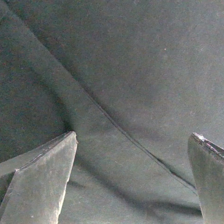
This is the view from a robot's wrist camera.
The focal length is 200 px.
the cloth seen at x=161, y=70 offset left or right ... right: 2.6 centimetres
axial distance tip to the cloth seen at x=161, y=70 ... 4.9 centimetres
